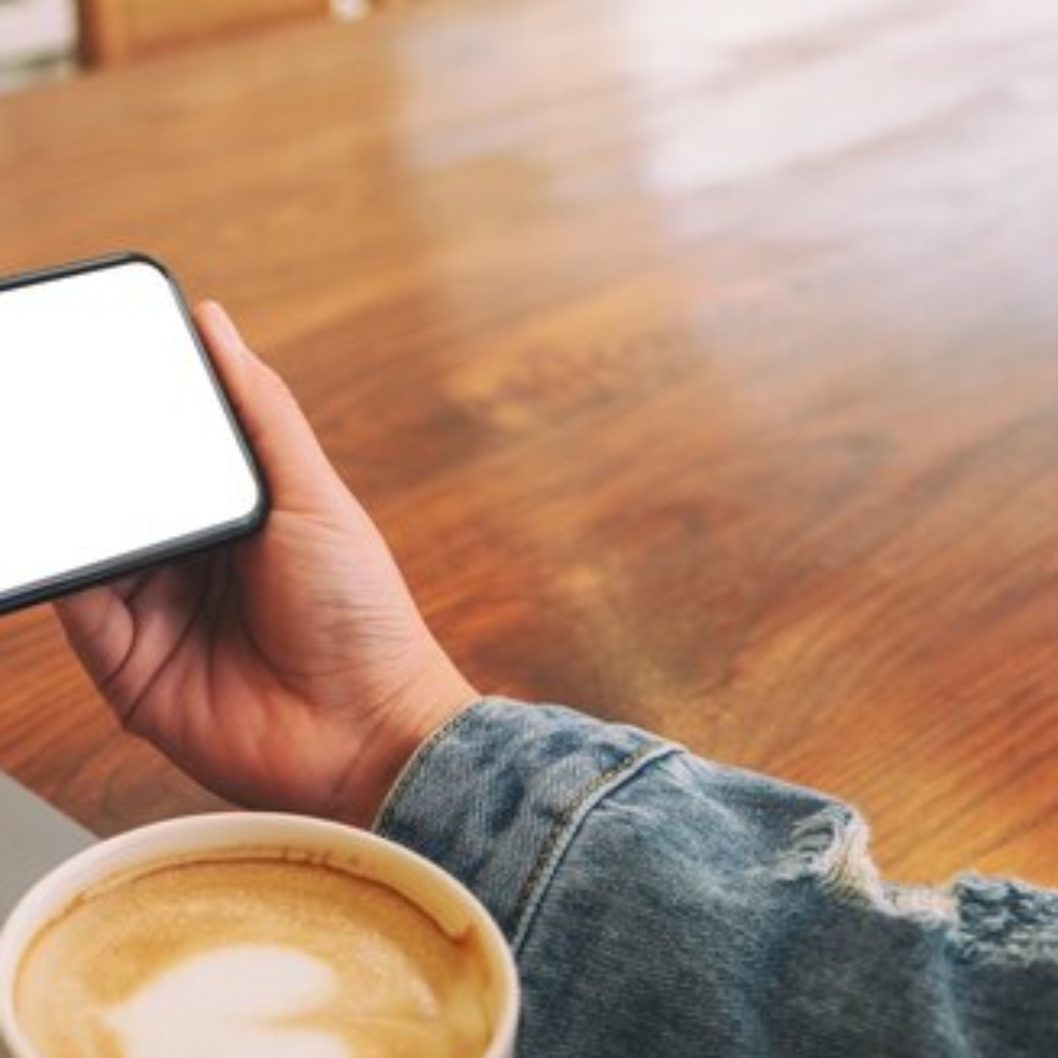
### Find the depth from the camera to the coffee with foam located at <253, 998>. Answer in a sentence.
The coffee with foam located at <253, 998> appears at a camera distance of 48cm.

